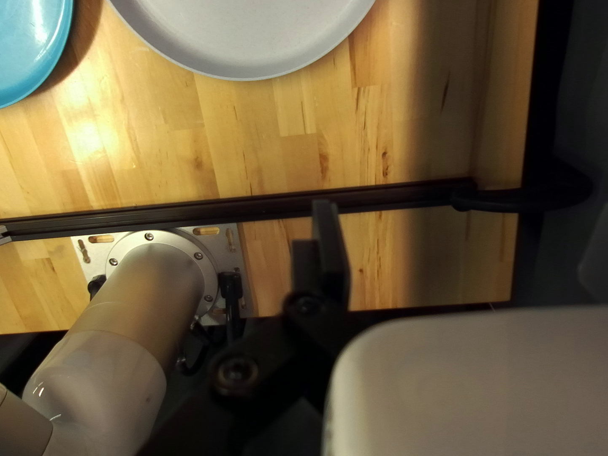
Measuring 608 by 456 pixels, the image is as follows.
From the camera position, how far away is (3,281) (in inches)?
20.30

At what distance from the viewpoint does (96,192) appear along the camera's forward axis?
459 mm

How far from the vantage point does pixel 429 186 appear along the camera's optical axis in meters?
0.44

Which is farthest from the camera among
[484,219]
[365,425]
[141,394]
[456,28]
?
[484,219]

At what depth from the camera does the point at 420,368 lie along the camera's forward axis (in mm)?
71

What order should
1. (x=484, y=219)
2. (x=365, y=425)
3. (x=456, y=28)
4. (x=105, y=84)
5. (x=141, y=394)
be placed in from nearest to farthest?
(x=365, y=425)
(x=141, y=394)
(x=456, y=28)
(x=105, y=84)
(x=484, y=219)

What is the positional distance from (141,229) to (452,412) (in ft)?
1.48

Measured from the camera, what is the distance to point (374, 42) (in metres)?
0.39

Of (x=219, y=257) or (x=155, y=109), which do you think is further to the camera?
(x=219, y=257)

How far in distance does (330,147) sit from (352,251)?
0.384 feet

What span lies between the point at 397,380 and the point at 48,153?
47.2 centimetres

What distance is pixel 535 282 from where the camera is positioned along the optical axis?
554 mm

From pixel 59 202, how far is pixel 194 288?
17.6cm

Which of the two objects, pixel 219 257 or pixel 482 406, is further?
pixel 219 257

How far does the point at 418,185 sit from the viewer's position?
0.45m

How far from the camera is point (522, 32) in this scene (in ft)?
1.25

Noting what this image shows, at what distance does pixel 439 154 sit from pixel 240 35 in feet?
0.70

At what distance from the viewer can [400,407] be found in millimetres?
67

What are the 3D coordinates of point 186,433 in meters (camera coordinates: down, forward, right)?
(0.039, 0.083, -0.022)

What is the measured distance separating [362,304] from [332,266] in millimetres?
414

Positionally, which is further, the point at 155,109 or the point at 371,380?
the point at 155,109

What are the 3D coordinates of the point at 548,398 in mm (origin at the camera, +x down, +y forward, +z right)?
(24, 66, 35)

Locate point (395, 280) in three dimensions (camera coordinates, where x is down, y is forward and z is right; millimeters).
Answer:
(58, 499, 100)
